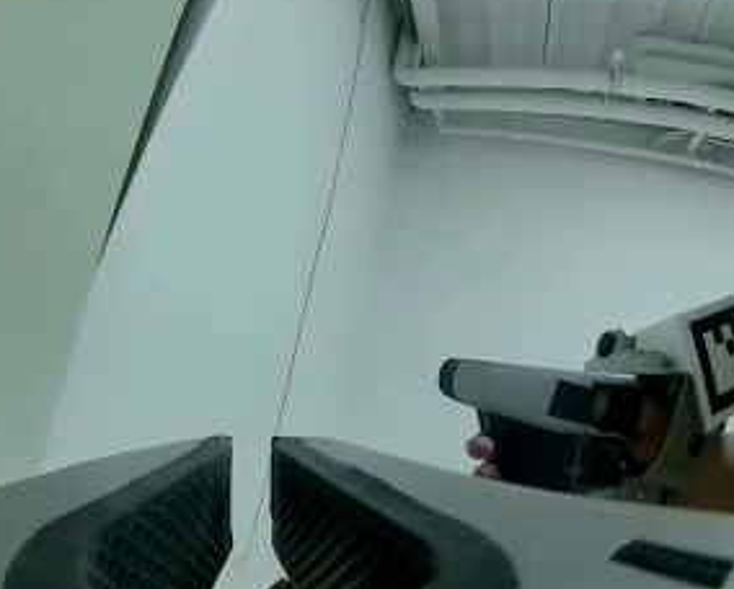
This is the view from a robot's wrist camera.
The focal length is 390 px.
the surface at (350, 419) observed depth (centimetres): 189.2
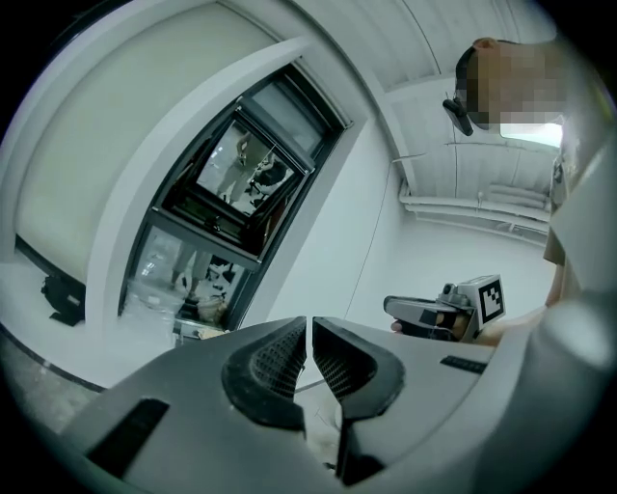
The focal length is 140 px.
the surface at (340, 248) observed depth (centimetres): 106.9
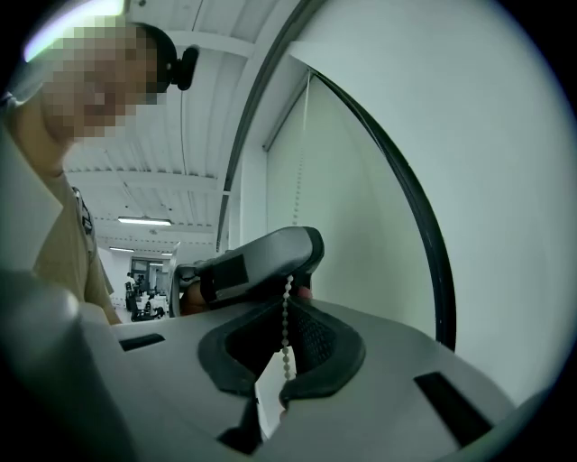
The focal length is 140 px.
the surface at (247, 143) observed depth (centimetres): 110.9
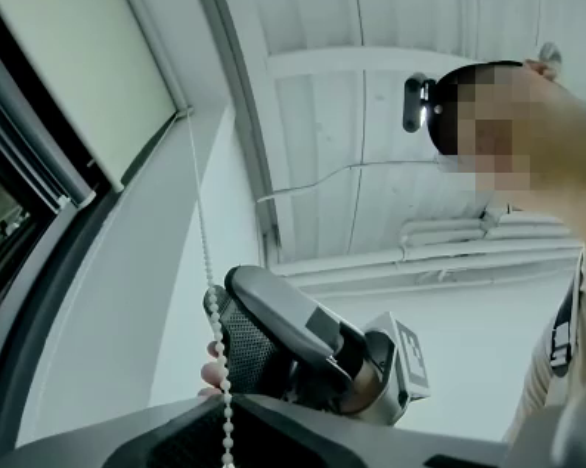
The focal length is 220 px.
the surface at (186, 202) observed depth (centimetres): 36.8
